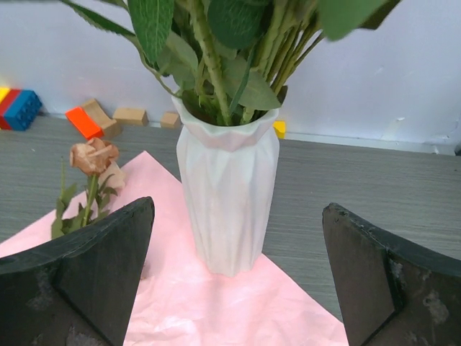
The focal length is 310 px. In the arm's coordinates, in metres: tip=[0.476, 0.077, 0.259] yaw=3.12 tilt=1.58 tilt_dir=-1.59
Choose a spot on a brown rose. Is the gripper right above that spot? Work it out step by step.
Brown rose: at (93, 155)
Going straight down, the gripper lands at: (234, 332)
Offset right in the picture ≈ -0.161 m
Offset up in the picture ≈ 0.156 m
Picture right, in the arm's axes = (cos(yaw), sin(yaw)) = (cos(3.12), sin(3.12)) = (-1.000, 0.022)
Picture up, in the arm's axes = (-sin(yaw), cos(yaw)) = (-0.022, -1.000)
Move = offset right × picture right + offset up × picture up = -0.161 × (-1.000, 0.022) + 0.156 × (-0.022, -1.000) = (0.158, -0.160) m
Goal = tip + move = (0.476, 0.077) + (0.158, -0.160) = (0.634, -0.083) m
Length of the move = √(0.158² + (-0.160)²) = 0.225 m
Lined up (within 0.02 m)? 0.225 ≥ 0.02, so no
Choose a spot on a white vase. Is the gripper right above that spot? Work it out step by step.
White vase: at (226, 155)
Going straight down, the gripper lands at: (234, 332)
Offset right in the picture ≈ -0.006 m
Offset up in the picture ≈ 0.057 m
Picture right, in the arm's axes = (cos(yaw), sin(yaw)) = (cos(3.12), sin(3.12)) = (-1.000, 0.022)
Picture up, in the arm's axes = (-sin(yaw), cos(yaw)) = (-0.022, -1.000)
Move = offset right × picture right + offset up × picture up = -0.006 × (-1.000, 0.022) + 0.057 × (-0.022, -1.000) = (0.005, -0.057) m
Goal = tip + move = (0.476, 0.077) + (0.005, -0.057) = (0.481, 0.020) m
Length of the move = √(0.005² + (-0.057)²) = 0.057 m
Lined up (within 0.02 m)? 0.057 ≥ 0.02, so no
